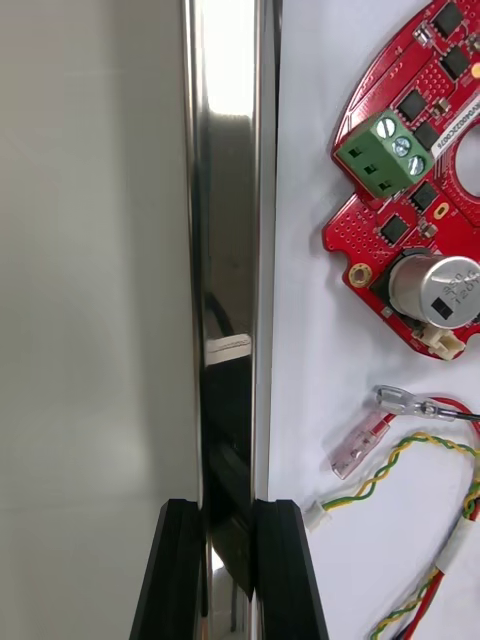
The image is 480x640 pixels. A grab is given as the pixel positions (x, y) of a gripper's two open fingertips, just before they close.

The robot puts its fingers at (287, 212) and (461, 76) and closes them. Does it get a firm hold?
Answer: Yes

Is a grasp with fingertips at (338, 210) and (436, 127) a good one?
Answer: Yes

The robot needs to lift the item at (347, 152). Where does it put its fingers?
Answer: [[329, 202], [426, 109]]

